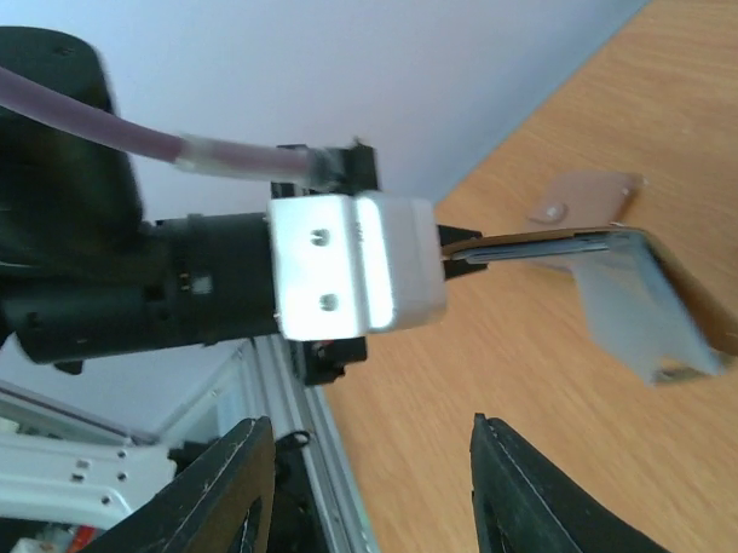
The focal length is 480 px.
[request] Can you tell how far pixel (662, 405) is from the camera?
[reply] Approx. 32.6 cm.
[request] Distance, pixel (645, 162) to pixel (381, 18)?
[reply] Approx. 32.6 cm.
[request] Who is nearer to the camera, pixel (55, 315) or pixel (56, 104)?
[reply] Pixel (56, 104).
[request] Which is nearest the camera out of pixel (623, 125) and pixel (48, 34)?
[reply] Pixel (48, 34).
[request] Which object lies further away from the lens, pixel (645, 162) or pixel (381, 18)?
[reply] Pixel (381, 18).
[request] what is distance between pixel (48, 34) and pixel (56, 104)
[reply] Approx. 7.3 cm.
